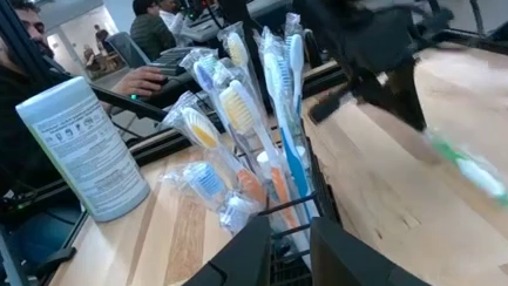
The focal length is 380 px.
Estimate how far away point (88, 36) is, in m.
4.544
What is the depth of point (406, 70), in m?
0.410
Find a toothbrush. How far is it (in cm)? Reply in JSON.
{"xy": [202, 129], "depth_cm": 23.0}
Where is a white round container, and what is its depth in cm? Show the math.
Position in the image: (67, 120)
Edges: (47, 89), (124, 213)
Span in the image = √((124 − 47)² + (213 − 89)²) = 146 px
Physical span ≈ 21.6 cm
Depth = focal length × physical span / span in the image = 380 × 21.6 / 146 = 56.2 cm
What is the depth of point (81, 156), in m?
0.561
